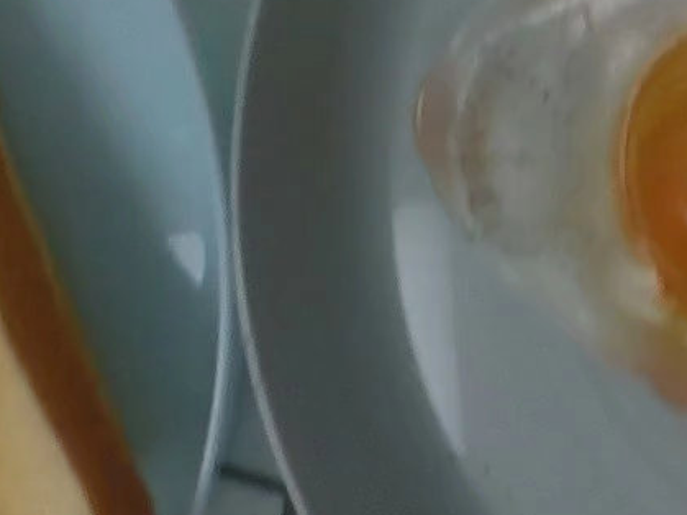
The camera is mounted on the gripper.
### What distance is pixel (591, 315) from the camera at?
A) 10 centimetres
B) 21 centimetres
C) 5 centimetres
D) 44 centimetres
B

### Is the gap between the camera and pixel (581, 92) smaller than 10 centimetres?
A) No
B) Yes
A

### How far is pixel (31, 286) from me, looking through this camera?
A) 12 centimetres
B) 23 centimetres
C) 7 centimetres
B

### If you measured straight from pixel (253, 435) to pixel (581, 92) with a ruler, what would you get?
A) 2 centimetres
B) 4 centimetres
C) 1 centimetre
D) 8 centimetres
D

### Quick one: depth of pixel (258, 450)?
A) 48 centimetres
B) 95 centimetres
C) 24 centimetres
C

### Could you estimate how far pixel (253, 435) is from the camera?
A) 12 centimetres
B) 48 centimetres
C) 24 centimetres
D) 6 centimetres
C

